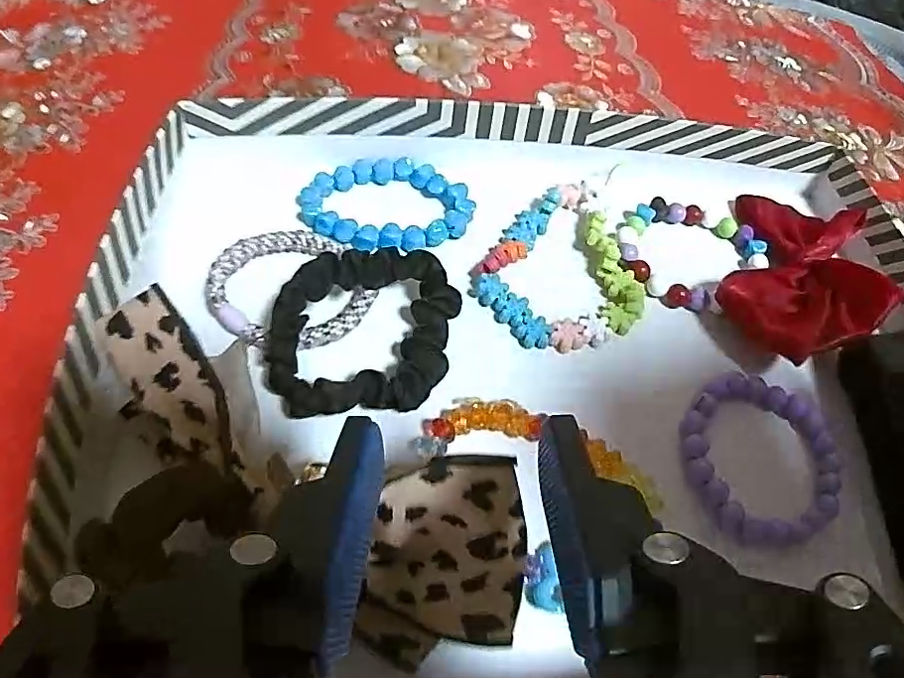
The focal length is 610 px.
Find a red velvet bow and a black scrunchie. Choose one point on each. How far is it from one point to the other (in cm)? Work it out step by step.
Red velvet bow: at (818, 302), depth ≈ 22.1 cm
Black scrunchie: at (349, 270), depth ≈ 21.2 cm
Difference across the image ≈ 18.6 cm
Depth difference = 22.1 - 21.2 = 0.9 cm
Total distance = √(difference across the image² + depth difference²) = √(18.6² + 0.9²) = 18.6 cm
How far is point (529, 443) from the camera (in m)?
0.19
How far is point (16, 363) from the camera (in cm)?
18.8
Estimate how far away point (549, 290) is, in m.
0.24
